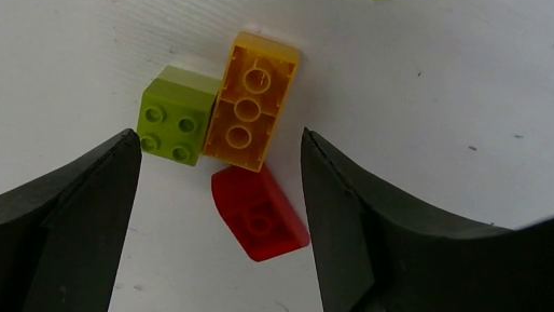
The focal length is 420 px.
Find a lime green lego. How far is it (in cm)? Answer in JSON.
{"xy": [178, 100], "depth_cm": 19.6}
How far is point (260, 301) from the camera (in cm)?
28.9
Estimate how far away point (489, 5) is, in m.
0.193
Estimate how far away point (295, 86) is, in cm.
22.3
